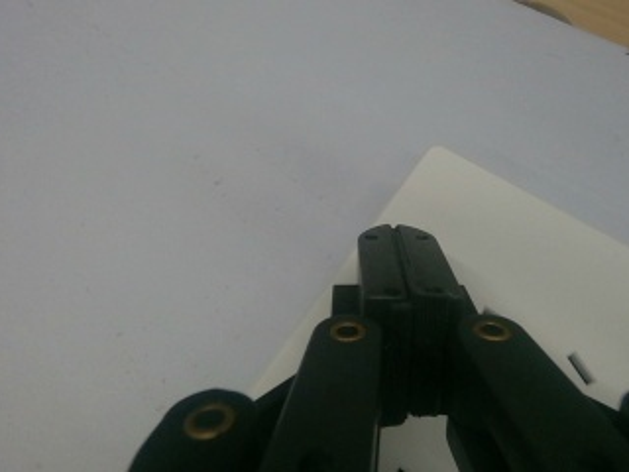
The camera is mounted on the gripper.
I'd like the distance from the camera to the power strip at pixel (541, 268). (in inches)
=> 4.6
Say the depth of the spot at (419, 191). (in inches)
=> 5.1
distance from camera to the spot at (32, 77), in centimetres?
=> 18.5
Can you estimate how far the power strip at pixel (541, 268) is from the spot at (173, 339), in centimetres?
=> 11.1
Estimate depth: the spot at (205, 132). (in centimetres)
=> 17.1
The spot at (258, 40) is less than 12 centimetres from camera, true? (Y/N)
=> N
